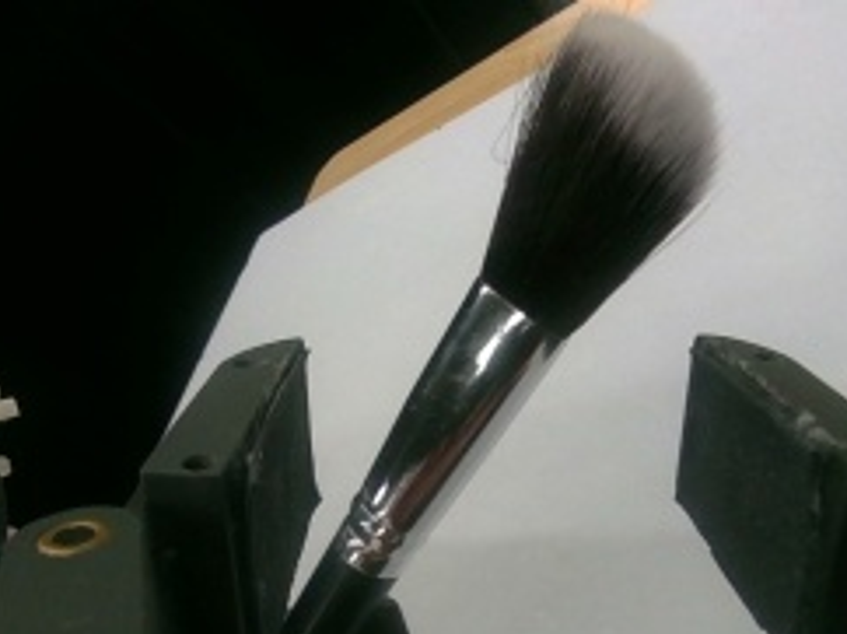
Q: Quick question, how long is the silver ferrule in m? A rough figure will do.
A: I'd say 0.05 meters.
